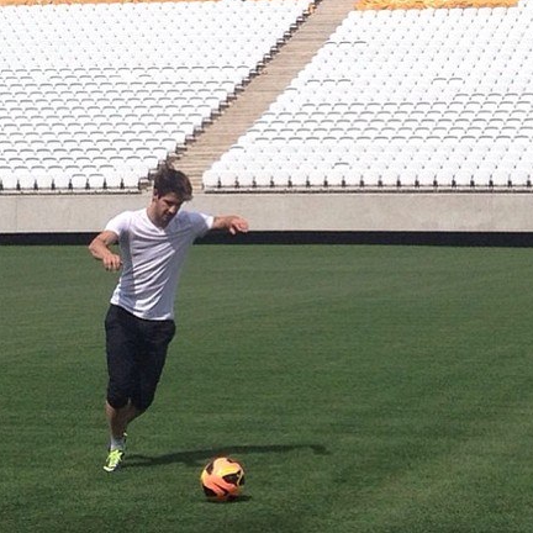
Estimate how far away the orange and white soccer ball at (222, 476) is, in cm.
856.2
